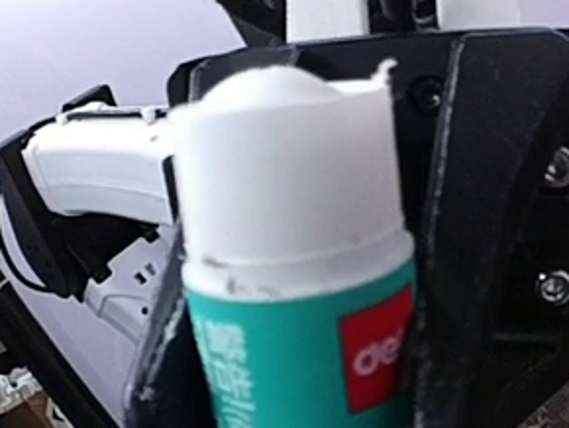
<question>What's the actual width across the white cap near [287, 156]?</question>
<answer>~1.9 centimetres</answer>
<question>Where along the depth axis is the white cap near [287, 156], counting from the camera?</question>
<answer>~5.4 centimetres</answer>
